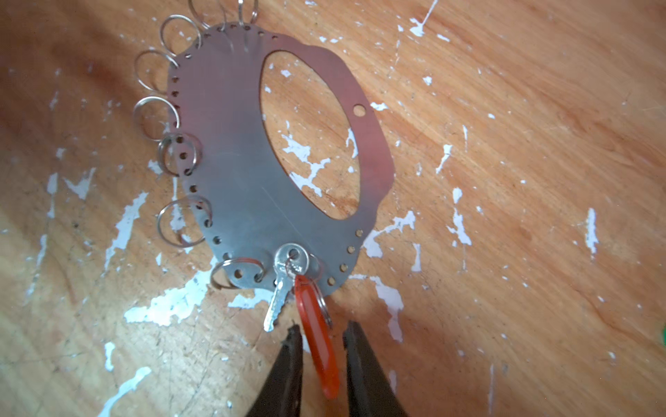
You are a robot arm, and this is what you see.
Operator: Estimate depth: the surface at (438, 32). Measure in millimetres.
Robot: 182
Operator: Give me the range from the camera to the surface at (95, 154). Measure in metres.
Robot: 0.126
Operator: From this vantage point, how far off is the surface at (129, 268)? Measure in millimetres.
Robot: 113
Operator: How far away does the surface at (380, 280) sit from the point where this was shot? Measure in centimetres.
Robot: 12.6
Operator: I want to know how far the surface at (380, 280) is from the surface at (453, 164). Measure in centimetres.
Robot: 8.5
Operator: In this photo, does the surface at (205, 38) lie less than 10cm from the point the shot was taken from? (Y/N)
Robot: N
